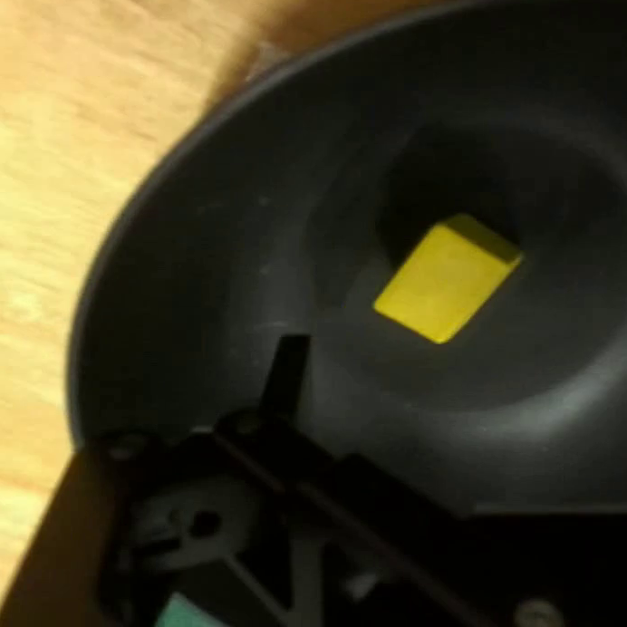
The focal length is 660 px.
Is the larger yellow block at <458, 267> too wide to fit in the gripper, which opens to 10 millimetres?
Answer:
yes
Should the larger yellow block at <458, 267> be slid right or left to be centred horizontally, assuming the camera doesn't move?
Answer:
left
